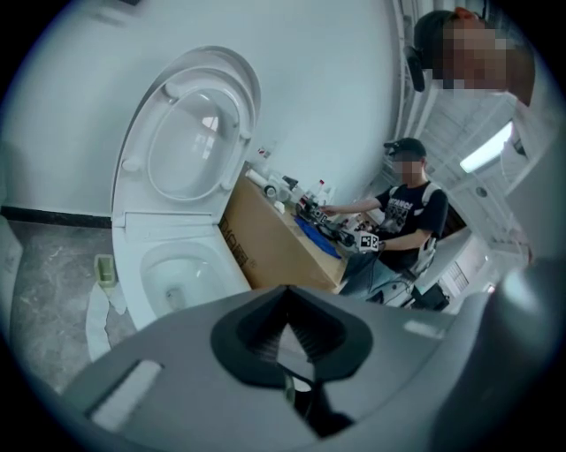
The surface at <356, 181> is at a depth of 2.594 metres.
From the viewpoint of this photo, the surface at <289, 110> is 0.689 metres away.
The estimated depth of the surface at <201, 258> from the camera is 0.463 metres.
